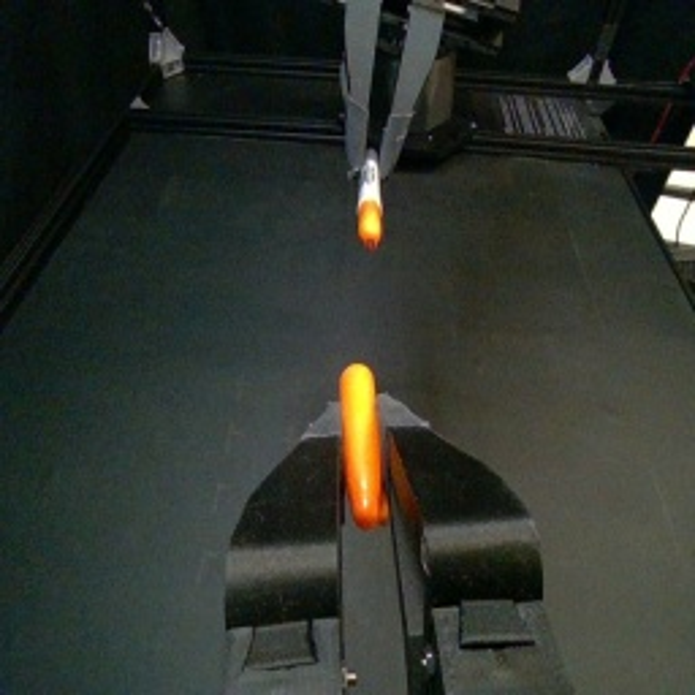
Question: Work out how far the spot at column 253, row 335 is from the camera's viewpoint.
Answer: The depth is 42.8 centimetres.

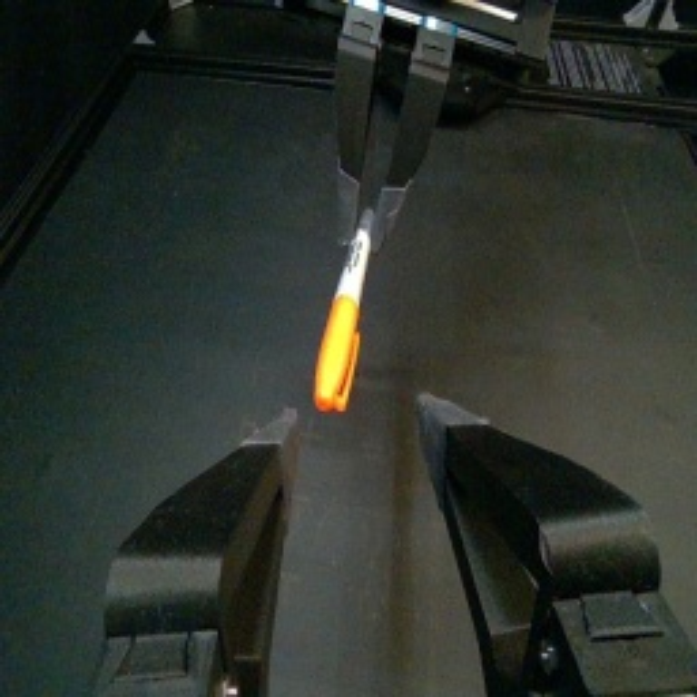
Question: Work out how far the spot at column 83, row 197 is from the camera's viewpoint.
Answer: The depth is 45.8 centimetres.

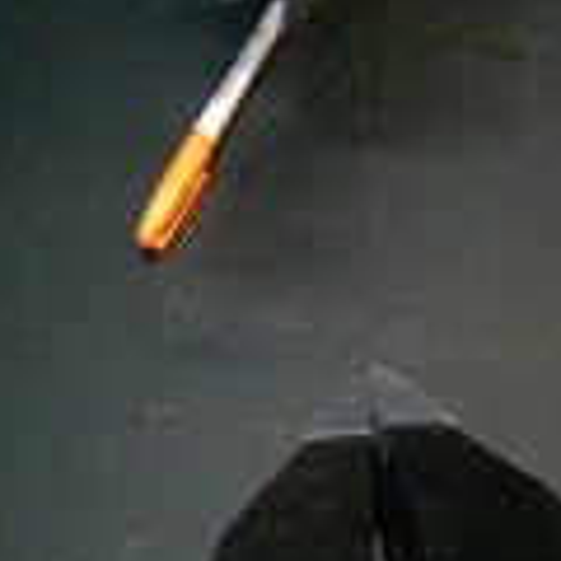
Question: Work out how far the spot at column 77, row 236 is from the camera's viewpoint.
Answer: The depth is 35.6 centimetres.

